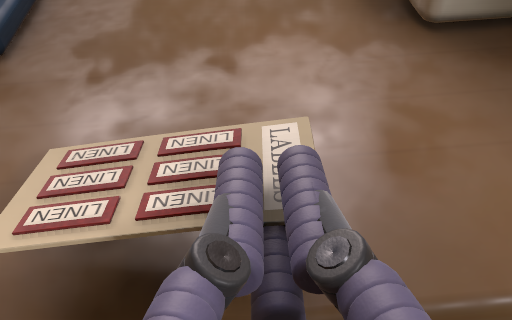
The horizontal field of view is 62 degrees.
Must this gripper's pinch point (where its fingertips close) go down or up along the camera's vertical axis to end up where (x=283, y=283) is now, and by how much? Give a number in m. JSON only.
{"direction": "down", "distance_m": 0.020}

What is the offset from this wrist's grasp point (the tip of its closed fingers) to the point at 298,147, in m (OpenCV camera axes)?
(0.008, -0.015, 0.000)

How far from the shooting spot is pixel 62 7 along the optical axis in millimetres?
333

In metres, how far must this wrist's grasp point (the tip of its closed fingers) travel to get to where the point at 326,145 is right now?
0.095

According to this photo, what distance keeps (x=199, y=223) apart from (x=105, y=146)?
2.68 inches

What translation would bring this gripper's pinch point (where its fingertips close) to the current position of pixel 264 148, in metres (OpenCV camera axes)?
(-0.002, -0.015, 0.026)

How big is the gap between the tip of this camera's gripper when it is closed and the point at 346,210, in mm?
69

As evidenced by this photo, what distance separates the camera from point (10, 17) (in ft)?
0.965

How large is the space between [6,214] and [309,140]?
0.108 m

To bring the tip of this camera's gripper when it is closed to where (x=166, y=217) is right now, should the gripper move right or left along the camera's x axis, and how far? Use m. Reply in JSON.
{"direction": "left", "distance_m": 0.032}

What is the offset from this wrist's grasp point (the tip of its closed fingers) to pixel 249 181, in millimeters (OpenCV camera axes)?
(-7, -5, -12)

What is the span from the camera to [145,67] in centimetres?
27.1

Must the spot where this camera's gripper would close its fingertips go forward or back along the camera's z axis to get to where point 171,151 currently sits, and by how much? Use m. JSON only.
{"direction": "forward", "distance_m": 0.031}

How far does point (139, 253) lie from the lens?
176 mm

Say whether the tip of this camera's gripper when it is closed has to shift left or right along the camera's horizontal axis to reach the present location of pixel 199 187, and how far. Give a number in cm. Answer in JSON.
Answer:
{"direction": "left", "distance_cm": 2.3}

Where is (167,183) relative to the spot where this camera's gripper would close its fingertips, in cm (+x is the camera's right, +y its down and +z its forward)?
(-3.5, -0.3, 1.5)

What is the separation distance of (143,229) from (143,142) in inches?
2.09

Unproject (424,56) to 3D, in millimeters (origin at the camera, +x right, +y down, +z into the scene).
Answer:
(107, -66, 270)

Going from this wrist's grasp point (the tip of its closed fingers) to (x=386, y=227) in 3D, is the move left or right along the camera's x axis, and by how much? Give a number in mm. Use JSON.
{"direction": "right", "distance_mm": 51}

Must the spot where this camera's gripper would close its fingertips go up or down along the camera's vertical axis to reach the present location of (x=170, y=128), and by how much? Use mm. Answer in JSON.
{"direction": "up", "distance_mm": 28}
